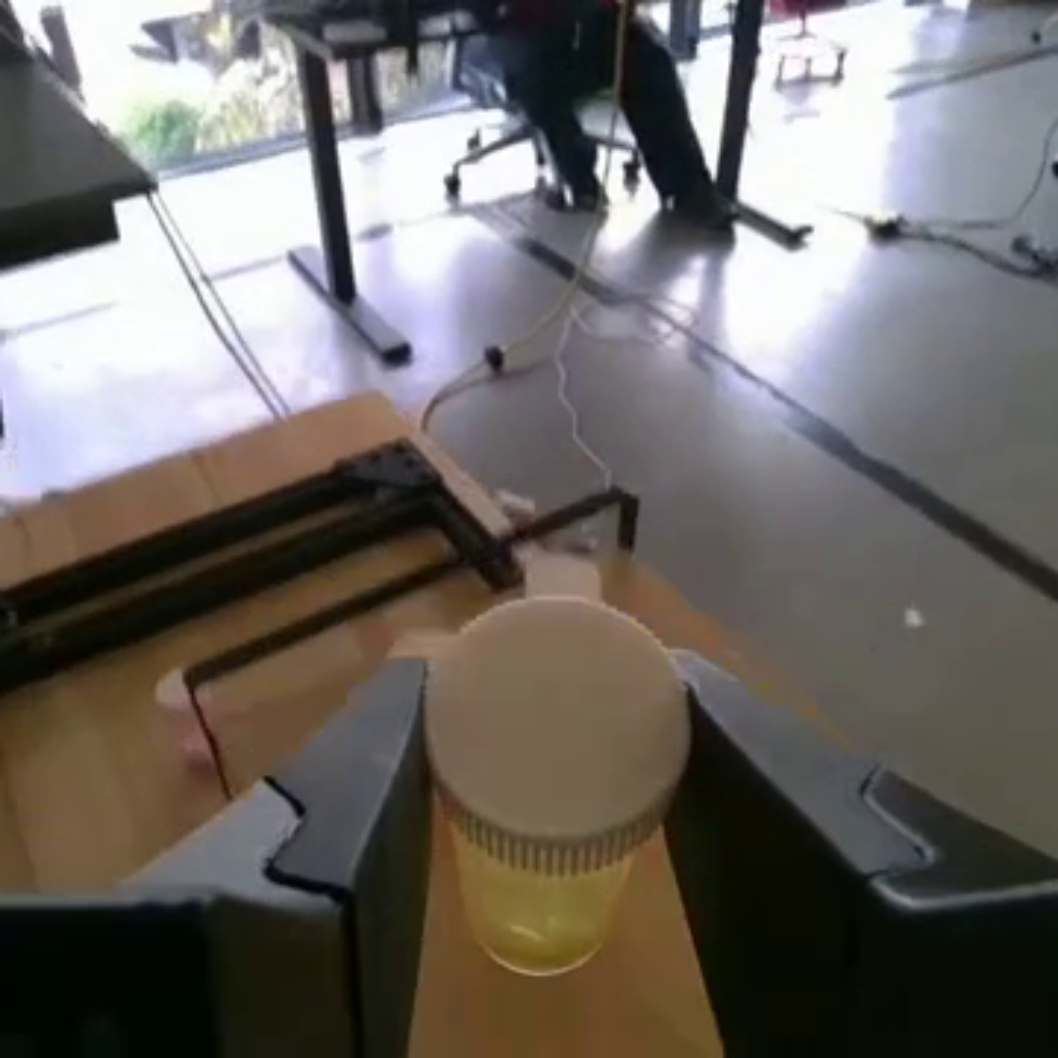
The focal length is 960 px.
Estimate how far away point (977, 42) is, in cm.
419.6
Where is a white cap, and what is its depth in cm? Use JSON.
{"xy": [553, 703], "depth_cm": 9.1}
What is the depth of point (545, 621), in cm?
9.7
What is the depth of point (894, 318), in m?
2.522
